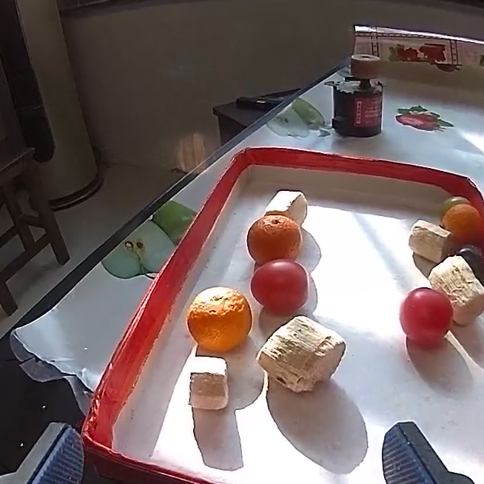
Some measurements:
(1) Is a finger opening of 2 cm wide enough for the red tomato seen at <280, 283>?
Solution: No
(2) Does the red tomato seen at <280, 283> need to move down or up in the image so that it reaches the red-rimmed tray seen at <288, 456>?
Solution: Down
